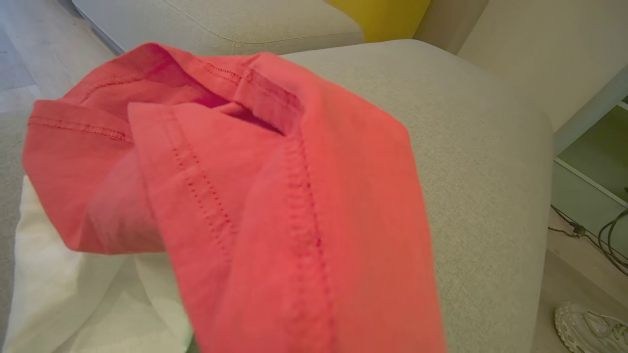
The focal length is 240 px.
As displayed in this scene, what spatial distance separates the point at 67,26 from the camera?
1.108 meters

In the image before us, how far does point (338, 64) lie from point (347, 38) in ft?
1.043

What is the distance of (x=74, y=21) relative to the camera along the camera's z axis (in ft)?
3.766

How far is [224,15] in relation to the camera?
557 millimetres

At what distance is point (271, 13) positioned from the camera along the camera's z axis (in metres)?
0.613

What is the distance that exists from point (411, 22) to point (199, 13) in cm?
68.3

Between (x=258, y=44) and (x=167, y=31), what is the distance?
28.9 cm

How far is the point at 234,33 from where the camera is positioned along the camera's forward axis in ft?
1.702

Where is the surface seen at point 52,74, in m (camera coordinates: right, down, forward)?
(-0.956, -0.378, 0.852)

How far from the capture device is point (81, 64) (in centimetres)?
92.3

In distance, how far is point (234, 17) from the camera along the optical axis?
55.5 centimetres

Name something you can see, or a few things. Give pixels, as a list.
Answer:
- seat cushion (466, 147)

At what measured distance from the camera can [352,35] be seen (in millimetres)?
718

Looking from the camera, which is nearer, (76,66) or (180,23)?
(180,23)

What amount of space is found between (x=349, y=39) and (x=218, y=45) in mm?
376

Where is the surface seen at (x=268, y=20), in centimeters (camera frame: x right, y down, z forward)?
(-10.8, -37.5, 58.0)
